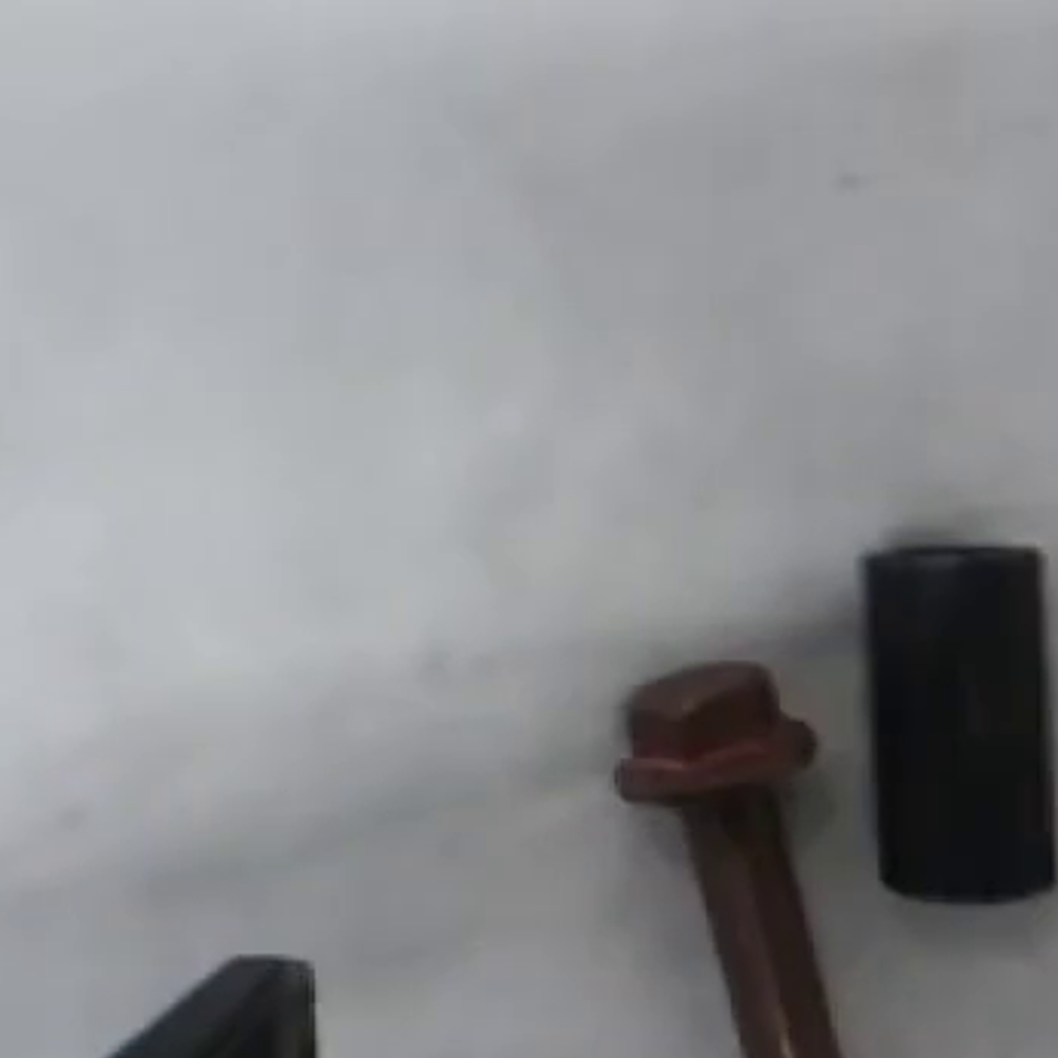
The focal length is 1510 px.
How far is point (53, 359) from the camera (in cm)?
14.2
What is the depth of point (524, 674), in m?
0.151
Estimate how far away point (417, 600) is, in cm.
14.9
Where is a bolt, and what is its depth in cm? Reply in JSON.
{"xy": [781, 1025], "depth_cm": 15.0}
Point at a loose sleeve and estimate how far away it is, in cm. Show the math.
Position in the image: (958, 720)
Edges: (952, 546), (968, 904)
Apparent span = sqrt((968 - 952)^2 + (904 - 546)^2) = 358 px
True span ≈ 3.5 cm
Depth = focal length * true span / apparent span = 1510 * 3.5 / 358 = 14.8 cm
